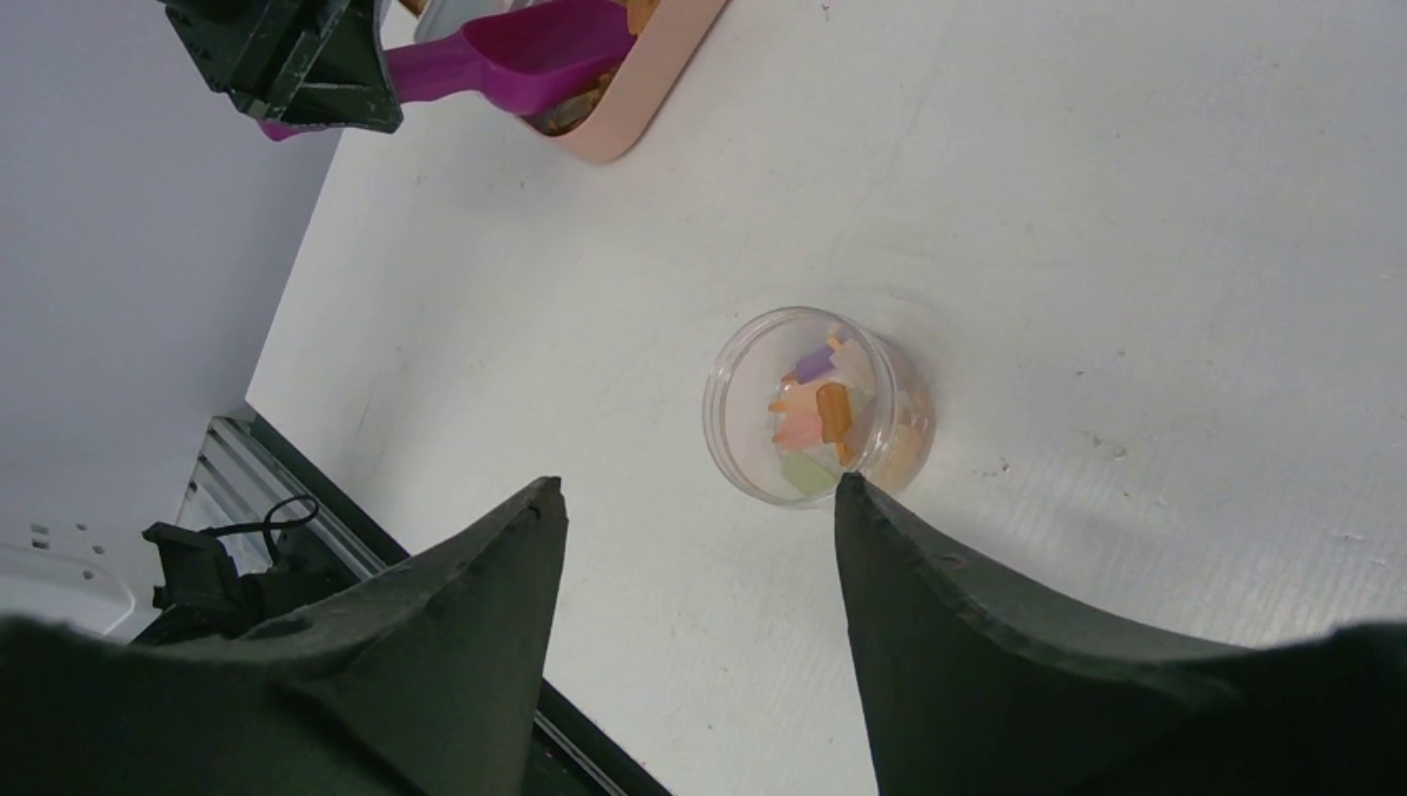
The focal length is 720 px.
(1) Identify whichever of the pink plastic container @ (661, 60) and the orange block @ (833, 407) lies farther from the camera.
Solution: The pink plastic container
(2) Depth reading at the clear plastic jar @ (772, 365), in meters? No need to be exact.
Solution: 0.37 m
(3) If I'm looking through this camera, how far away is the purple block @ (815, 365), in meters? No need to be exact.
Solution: 0.35 m
